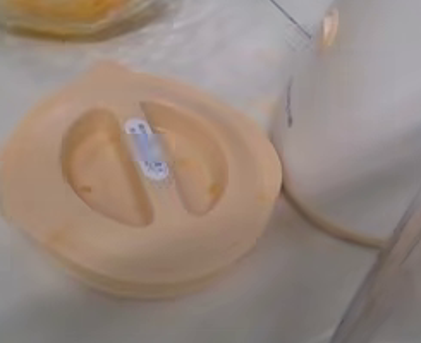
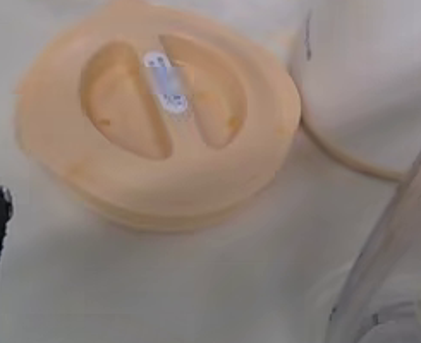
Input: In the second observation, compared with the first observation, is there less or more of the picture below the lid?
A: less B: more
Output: B
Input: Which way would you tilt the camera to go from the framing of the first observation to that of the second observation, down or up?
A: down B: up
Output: A
